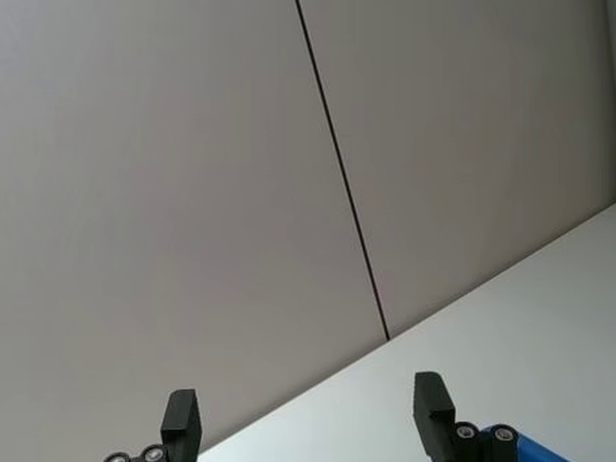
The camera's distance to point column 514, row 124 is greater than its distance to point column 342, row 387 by 11.4 cm.
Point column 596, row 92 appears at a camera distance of 72.1 cm.
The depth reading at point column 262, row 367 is 54.3 cm.
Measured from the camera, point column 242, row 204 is 50.4 cm away.
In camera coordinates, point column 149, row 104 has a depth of 44.8 cm.
